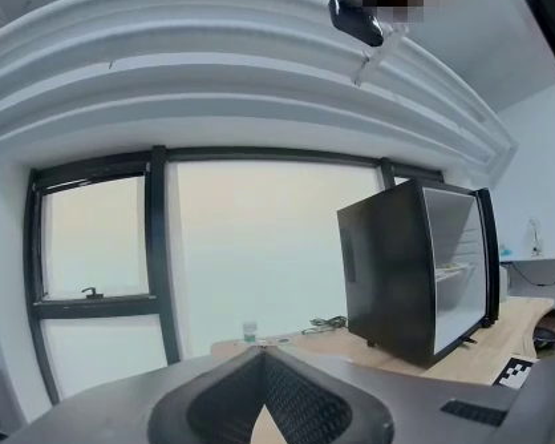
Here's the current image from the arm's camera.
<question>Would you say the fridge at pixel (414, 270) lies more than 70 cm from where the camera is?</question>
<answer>no</answer>
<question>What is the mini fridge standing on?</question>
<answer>a light wooden table</answer>
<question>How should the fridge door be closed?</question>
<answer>push it gently until it shuts</answer>
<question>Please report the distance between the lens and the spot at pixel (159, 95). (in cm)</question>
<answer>84.5 cm</answer>
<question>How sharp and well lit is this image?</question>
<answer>The image is brightly lit but somewhat soft, with fine details blurred.</answer>
